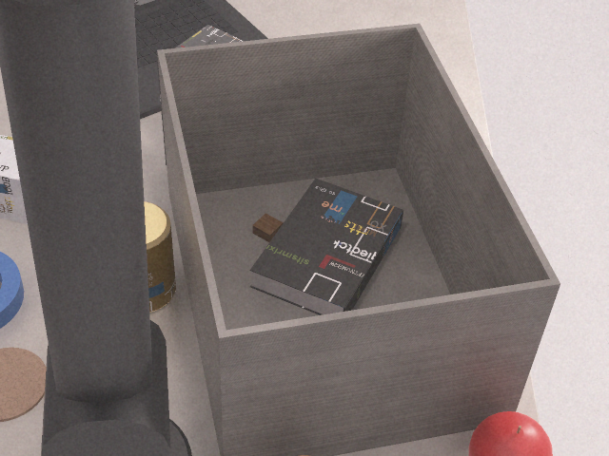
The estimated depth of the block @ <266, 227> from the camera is 116.3 cm.
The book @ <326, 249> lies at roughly 112.1 cm from the camera.
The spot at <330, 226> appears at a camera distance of 114.6 cm.
